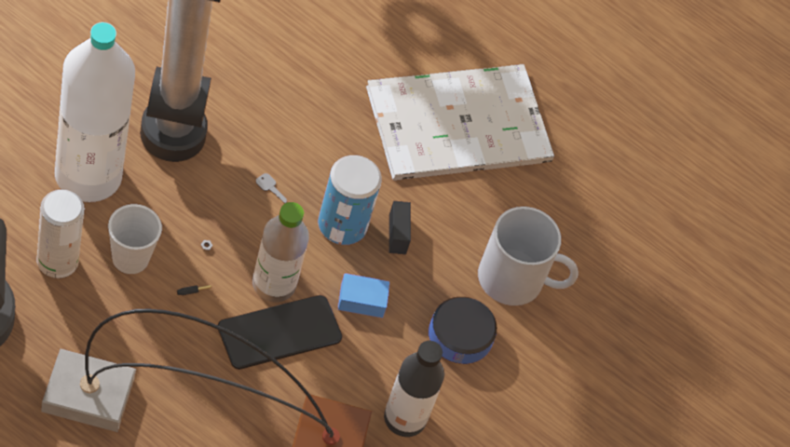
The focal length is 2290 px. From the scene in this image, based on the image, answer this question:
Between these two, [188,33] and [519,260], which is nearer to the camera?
[188,33]

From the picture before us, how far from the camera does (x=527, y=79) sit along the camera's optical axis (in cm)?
320.0

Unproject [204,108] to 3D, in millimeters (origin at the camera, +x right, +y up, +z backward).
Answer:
(-246, 149, -2959)

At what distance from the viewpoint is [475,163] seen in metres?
3.11

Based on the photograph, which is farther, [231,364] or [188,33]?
[231,364]

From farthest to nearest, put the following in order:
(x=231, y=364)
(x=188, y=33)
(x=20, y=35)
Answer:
1. (x=20, y=35)
2. (x=231, y=364)
3. (x=188, y=33)

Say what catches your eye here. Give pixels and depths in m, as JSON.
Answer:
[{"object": "block", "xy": [400, 227], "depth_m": 3.006}]

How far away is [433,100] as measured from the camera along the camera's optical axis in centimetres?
315.3

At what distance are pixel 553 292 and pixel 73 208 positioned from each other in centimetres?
65.3

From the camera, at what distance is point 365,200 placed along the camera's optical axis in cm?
292.9

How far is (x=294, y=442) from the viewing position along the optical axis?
109.66 inches

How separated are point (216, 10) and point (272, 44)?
9.3 centimetres

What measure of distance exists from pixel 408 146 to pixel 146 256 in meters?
0.41

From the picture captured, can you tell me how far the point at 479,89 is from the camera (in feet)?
10.42

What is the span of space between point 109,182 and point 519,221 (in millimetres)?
536

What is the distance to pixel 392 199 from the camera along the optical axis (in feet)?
10.07

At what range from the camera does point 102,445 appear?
2805 millimetres

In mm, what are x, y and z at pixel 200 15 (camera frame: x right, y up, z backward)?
(-227, 243, -2672)
